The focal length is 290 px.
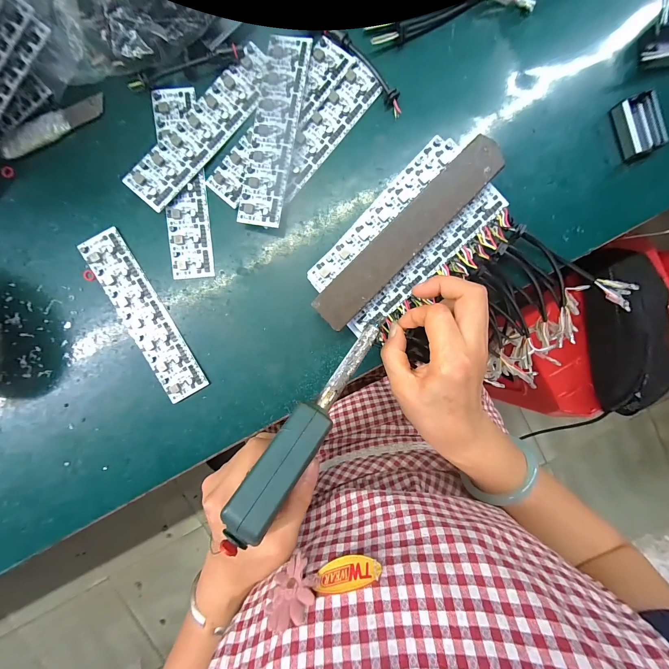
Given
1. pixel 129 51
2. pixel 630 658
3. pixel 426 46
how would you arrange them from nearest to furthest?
pixel 630 658
pixel 129 51
pixel 426 46

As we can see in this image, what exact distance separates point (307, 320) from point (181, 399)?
0.15 m

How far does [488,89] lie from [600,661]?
1.330 ft

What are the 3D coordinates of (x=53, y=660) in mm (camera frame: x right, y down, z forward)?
(-1021, 1185, 1051)

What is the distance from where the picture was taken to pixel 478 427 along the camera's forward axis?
235mm

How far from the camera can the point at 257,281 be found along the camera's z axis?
287 mm

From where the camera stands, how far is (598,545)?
27.0cm

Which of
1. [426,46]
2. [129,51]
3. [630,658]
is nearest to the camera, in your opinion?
[630,658]

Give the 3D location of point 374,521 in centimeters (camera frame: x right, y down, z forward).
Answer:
(2.9, 13.8, 21.3)

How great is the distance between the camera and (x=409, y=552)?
18.2 centimetres

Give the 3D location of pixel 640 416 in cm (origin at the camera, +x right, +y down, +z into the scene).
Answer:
(112.7, 30.3, 106.4)

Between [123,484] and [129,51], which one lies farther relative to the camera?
[123,484]

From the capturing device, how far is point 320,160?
27.8 centimetres

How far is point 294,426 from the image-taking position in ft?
0.60

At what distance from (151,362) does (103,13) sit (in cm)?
29.5

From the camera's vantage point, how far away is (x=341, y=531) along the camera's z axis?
0.21 metres

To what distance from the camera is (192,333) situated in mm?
290

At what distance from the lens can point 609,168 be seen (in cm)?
28.2

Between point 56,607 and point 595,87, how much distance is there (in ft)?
6.28

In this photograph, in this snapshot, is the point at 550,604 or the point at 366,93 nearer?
the point at 550,604

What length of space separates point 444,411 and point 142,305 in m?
0.29

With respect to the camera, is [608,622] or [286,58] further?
[286,58]

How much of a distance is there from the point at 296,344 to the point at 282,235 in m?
0.11
